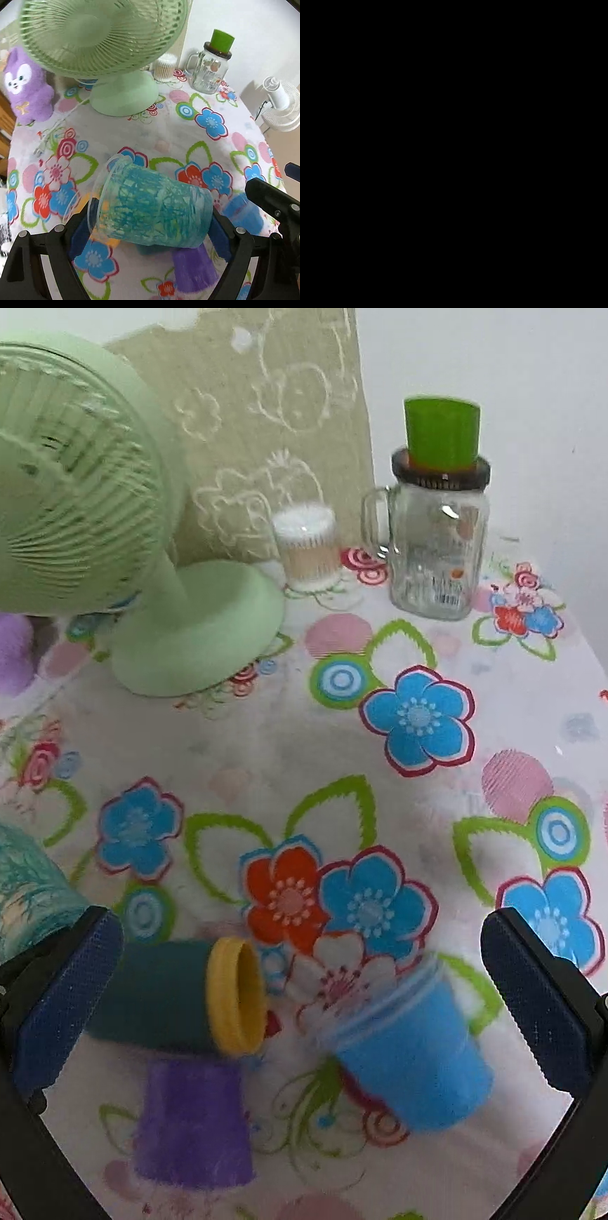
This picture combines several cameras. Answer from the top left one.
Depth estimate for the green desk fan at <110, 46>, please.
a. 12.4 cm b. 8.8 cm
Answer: a. 12.4 cm
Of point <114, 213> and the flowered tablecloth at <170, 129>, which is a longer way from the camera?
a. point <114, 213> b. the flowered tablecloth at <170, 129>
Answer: b. the flowered tablecloth at <170, 129>
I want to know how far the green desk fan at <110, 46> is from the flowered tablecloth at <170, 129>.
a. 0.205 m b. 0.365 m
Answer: a. 0.205 m
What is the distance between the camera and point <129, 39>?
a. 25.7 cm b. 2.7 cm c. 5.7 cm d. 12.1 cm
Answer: d. 12.1 cm
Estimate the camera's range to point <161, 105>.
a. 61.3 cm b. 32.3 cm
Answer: b. 32.3 cm
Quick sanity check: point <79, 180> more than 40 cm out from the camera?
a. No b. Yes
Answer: a. No
